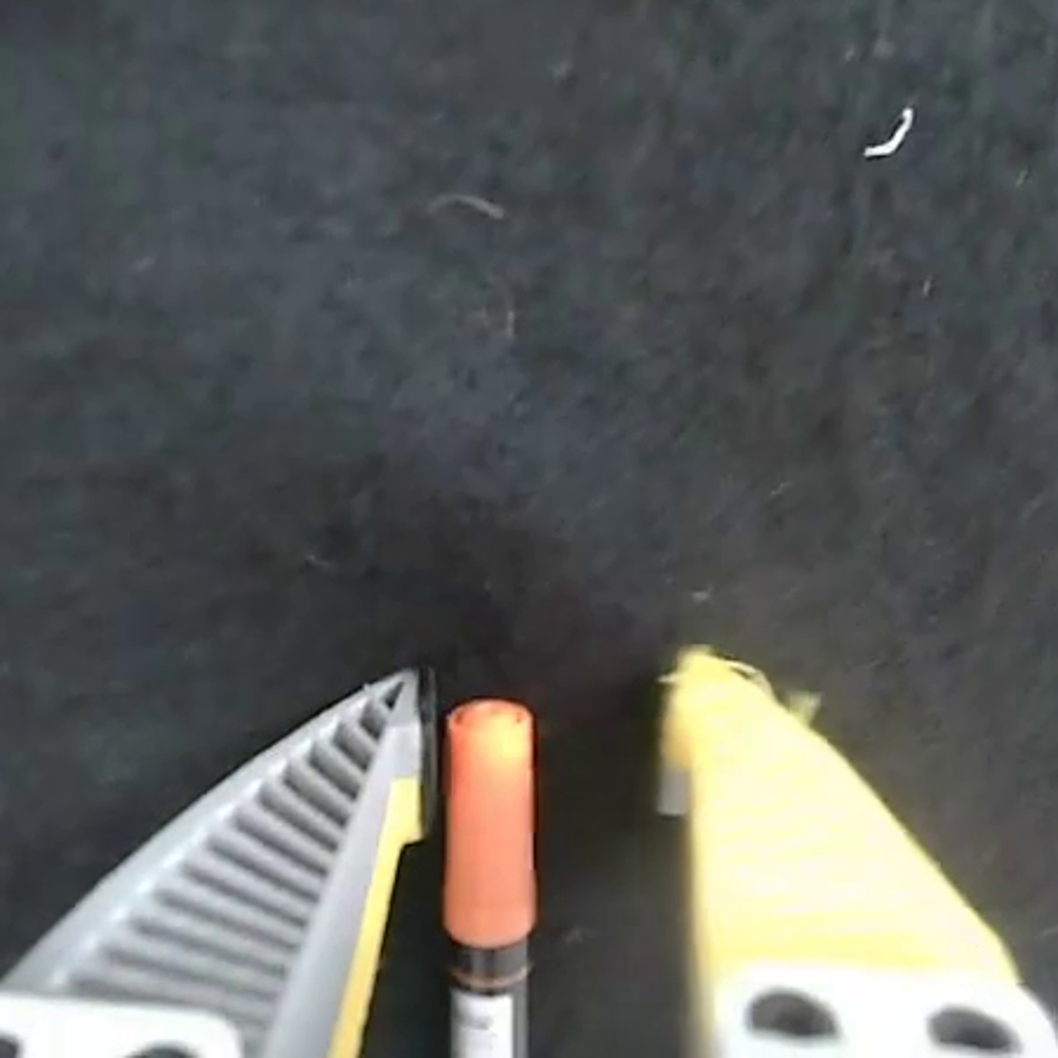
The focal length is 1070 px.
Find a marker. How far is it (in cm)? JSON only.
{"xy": [487, 859], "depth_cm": 11.8}
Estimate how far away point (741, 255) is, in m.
0.14
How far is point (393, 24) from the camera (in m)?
0.12
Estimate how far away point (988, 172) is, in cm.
14.7
